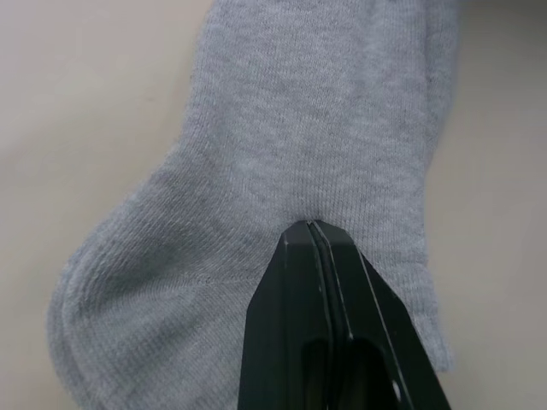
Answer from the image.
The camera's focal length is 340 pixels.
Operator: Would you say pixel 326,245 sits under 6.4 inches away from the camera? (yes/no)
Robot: yes
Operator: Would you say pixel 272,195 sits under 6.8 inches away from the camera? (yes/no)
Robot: yes
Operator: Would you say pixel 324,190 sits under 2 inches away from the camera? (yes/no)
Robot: no
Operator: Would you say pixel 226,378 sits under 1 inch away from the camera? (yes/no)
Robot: no
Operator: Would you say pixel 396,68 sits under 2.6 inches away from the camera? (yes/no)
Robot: no
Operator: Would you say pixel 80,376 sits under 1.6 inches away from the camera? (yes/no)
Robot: no
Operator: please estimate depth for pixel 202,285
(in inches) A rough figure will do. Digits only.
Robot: 3
